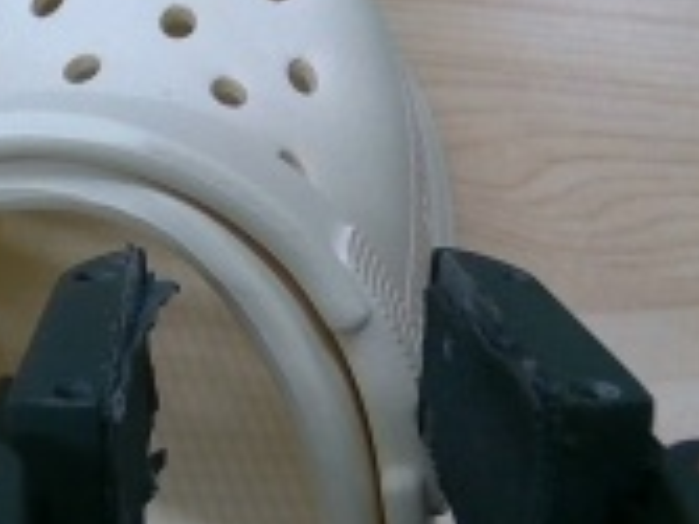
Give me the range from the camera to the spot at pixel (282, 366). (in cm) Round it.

I'd estimate 11 cm.

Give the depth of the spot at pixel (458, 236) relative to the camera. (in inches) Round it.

I'd say 8 in.

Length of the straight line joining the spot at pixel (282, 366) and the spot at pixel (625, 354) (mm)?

Approximately 110 mm.

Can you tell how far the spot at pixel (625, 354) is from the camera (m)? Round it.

Roughly 0.20 m from the viewpoint.

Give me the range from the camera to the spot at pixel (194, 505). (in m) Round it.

Close to 0.19 m.

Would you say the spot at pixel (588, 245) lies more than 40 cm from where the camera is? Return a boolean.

false

